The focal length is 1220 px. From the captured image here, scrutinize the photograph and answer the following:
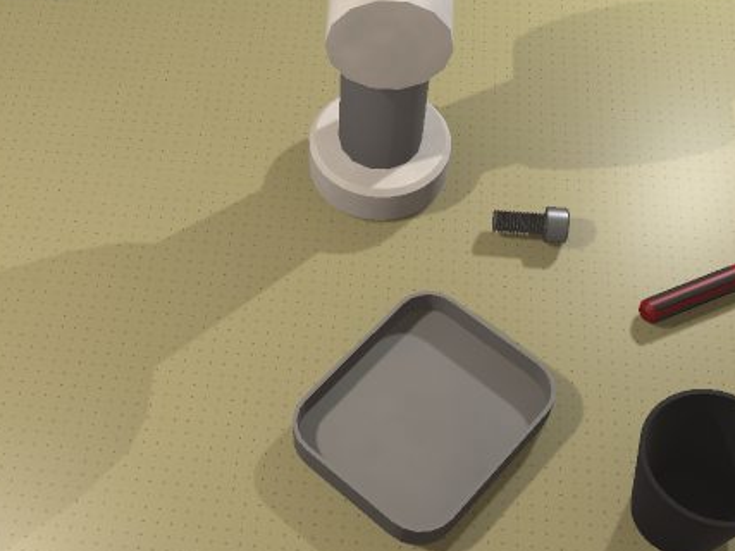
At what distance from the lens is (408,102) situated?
791 millimetres

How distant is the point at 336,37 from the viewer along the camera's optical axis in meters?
0.72

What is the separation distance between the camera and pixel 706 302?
825mm

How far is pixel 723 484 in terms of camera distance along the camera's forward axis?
29.56 inches

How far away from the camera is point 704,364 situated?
811 mm

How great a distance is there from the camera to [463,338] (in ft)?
2.66

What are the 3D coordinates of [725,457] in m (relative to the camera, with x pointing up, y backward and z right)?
(-0.106, -0.740, 0.208)

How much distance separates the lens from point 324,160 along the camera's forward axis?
845mm

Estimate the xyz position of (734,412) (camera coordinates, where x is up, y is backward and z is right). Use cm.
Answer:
(-7.7, -71.4, 20.6)

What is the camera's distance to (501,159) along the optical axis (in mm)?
896

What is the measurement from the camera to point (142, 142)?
0.89 m
